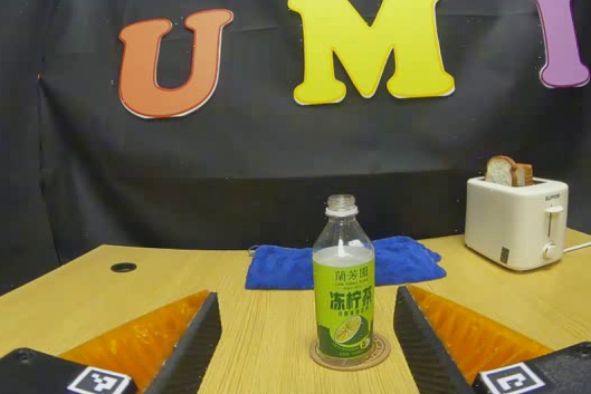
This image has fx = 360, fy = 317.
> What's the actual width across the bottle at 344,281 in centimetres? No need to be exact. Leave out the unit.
5
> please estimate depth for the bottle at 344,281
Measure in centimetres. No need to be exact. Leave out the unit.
29
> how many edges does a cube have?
12 edges
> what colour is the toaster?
The toaster is white.
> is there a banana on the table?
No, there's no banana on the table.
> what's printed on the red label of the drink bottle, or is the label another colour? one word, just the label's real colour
Green
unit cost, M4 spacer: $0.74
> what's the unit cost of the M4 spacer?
$0.74
